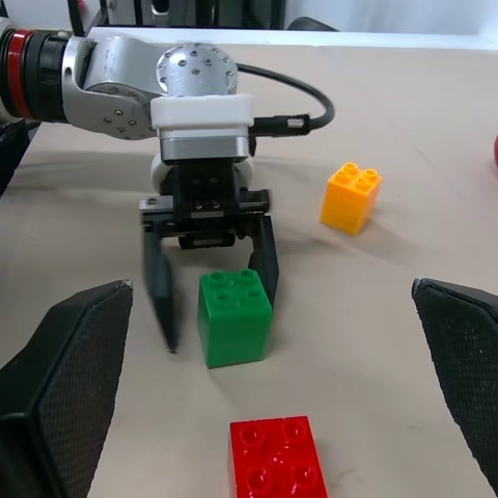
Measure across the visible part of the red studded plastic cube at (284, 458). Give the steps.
Physical span: about 3.4 cm
Opposite edges: (232, 462), (317, 456)
Span in pixels = sqrt((317 - 232)^2 + (462 - 456)^2) = 85 px
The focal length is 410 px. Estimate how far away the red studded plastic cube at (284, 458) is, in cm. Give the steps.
Depth = focal length * physical span / span in pixels = 410 * 3.4 / 85 = 16.4 cm
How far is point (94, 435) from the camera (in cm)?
7.4
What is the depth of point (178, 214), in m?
0.243
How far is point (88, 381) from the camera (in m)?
0.072
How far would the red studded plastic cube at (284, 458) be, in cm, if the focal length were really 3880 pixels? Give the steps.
Depth = focal length * physical span / span in pixels = 3880 * 3.4 / 85 = 155.2 cm
